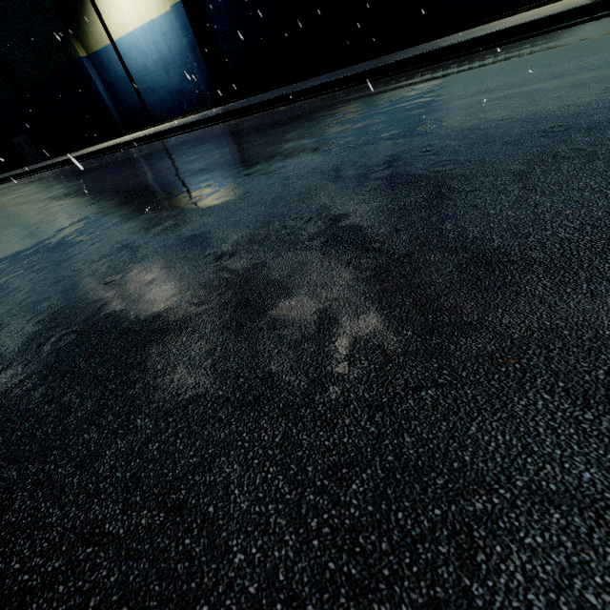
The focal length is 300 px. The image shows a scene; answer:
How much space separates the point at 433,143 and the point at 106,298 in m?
2.95

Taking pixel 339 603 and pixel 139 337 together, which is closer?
pixel 339 603

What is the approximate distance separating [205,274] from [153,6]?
82.7 ft

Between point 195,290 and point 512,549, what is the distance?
66.3 inches

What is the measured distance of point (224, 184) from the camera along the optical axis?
3.64m

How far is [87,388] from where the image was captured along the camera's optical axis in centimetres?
135

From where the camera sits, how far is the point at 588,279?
3.56ft

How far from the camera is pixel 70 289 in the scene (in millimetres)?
2326

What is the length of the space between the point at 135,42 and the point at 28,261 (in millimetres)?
24790

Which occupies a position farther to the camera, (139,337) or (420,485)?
(139,337)

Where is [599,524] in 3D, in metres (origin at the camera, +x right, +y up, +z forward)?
(0.58, -0.43, 0.60)

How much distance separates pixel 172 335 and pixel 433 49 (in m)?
10.1

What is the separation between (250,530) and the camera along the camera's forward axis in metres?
0.76

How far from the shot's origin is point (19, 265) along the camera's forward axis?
324cm

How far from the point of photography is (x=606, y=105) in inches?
92.8

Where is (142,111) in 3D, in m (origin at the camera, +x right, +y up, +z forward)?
(-12.27, 14.57, 23.03)

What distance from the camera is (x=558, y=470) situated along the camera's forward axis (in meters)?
0.69

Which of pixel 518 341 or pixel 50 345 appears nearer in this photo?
pixel 518 341

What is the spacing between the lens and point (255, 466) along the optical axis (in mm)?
877

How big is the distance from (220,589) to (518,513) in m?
0.67

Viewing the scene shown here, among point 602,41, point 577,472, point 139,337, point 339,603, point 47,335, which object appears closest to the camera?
point 339,603

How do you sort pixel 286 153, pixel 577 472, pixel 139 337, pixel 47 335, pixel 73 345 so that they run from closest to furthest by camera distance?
1. pixel 577 472
2. pixel 139 337
3. pixel 73 345
4. pixel 47 335
5. pixel 286 153

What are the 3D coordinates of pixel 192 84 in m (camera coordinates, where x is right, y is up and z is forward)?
(-7.48, 14.62, 20.20)
